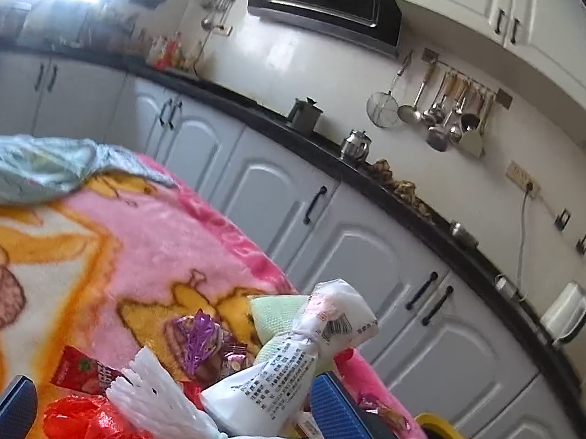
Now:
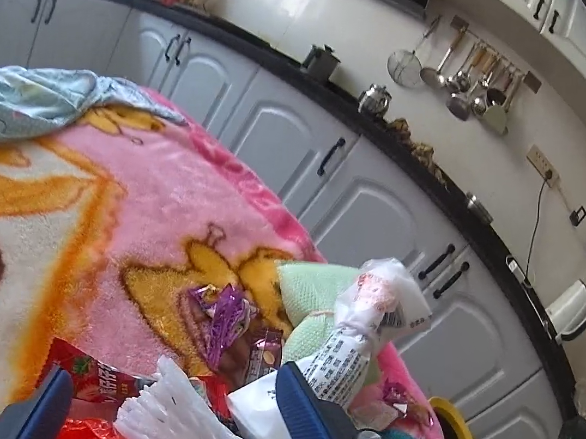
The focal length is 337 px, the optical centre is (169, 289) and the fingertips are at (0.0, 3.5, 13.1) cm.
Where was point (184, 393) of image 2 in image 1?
[154, 367]
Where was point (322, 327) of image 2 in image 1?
[281, 339]
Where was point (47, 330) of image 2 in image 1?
[60, 344]
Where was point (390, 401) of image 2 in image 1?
[361, 407]
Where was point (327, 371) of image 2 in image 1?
[276, 365]
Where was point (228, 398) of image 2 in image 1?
[200, 395]
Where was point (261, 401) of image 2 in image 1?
[225, 392]
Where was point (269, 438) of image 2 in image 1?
[231, 419]
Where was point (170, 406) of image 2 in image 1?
[143, 375]
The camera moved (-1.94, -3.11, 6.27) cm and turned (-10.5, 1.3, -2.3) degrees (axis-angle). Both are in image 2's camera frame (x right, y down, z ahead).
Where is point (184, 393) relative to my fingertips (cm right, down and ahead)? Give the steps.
Match in image 1: (154, 367)
Lens distortion: small
With the camera's turn undone = (154, 367) rotated by (10.5, -1.3, 2.3) degrees = (145, 303)
Disparity in y = 303 - 393 = -90 px
Pixels from centre = 303 - 289 = 14 px
Depth = (focal length * move down - pixels from centre * move ahead) / disparity = (337 * (-3.11) - 14 * 6.27) / (-90) = (-1048.07 - 87.78) / (-90) = -1135.85 / (-90) = 12.6 cm
Right of the camera ~ 0.6 cm
Down from the camera ~ 4.1 cm
From the fingertips = (right, down, depth) - fingertips = (0.6, 4.1, 12.6) - (0.0, 3.5, 13.1) = (0.6, 0.6, -0.5) cm
Between the fingers? yes
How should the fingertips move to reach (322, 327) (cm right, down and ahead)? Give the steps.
Match in image 1: (281, 339)
Lens distortion: too large to triangulate
Estimated depth ~ 24.5 cm
Right of the camera ~ 12.0 cm
Down from the camera ~ 3.0 cm
From the fingertips = (right, down, depth) - fingertips = (12.0, 3.0, 24.5) - (0.0, 3.5, 13.1) = (12.0, -0.5, 11.4) cm
Between the fingers? no
